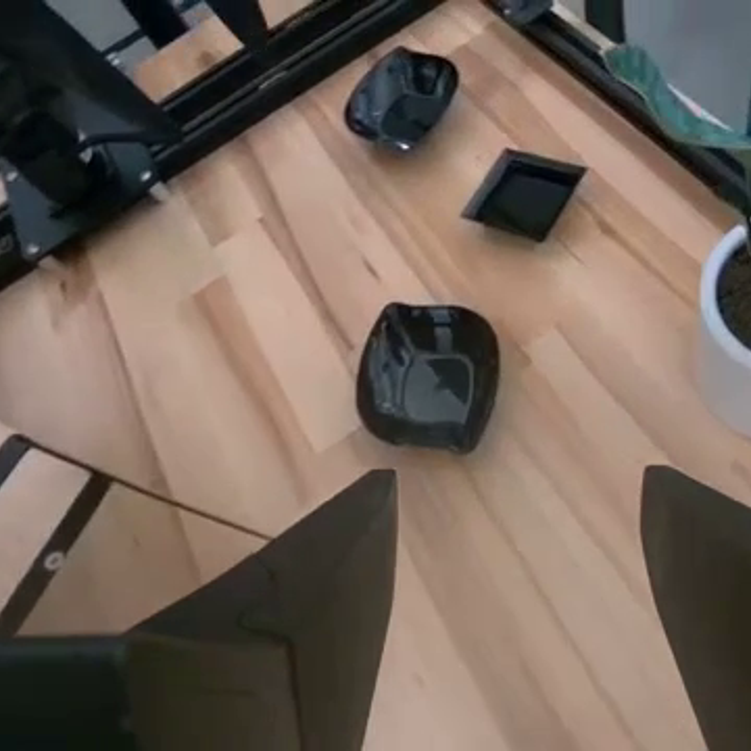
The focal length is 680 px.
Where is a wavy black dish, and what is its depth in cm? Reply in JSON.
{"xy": [428, 378], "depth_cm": 37.3}
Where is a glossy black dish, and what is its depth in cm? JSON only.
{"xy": [520, 199], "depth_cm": 44.8}
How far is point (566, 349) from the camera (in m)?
0.40
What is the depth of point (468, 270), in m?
0.44
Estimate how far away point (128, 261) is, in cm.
53.3
